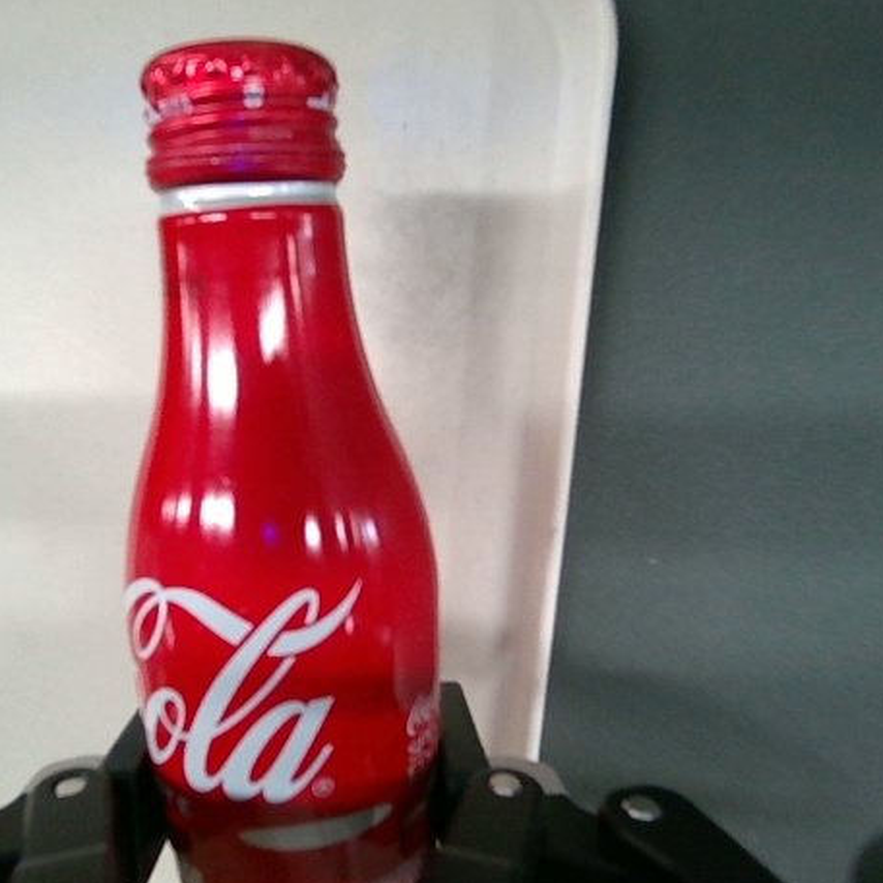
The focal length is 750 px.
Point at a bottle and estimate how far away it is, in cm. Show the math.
Location: (283, 562)
Edges: (138, 485), (413, 481)
Span in pixels = √((413 − 138)² + (485 − 481)²) = 275 px
Real span ≈ 3.9 cm
Distance = focal length × real span ÷ span in pixels = 750 × 3.9 ÷ 275 = 10.6 cm
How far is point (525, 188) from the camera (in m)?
0.165
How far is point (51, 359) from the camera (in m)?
0.185
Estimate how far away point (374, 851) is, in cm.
11.4
